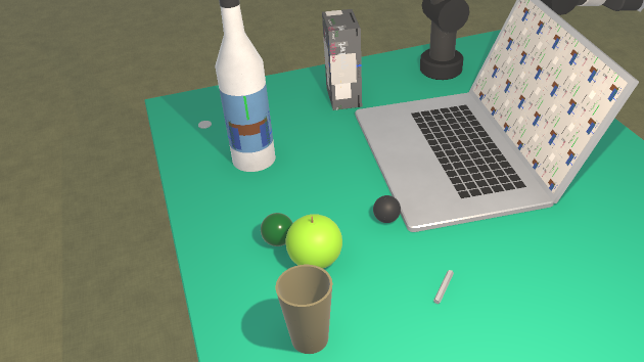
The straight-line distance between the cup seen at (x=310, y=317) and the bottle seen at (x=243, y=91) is 0.418 m.
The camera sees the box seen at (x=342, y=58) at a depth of 1.176 m.
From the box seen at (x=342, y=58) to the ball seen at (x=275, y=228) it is 0.411 m.
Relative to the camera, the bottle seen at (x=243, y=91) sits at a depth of 1.000 m.
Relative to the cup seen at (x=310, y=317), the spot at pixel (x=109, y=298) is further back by 1.018 m.
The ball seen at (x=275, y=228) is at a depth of 0.911 m.
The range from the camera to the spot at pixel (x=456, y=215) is 0.957 m.
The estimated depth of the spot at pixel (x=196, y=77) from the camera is 2.735 m.
